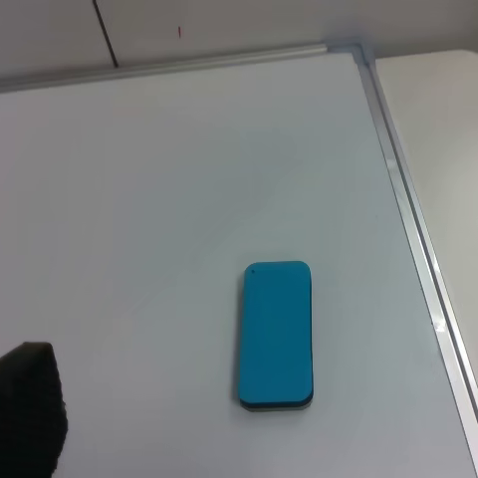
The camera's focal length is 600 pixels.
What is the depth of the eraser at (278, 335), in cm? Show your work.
Actual size ≈ 5.3 cm
Edge pixels: (238, 335), (311, 335)
Size in the image = 311 - 238 = 73 px
Distance from the camera = focal length × actual size / size in the image = 600 × 5.3 / 73 = 43.6 cm
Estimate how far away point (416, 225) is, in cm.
51.3
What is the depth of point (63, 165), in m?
0.570
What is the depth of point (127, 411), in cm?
41.0
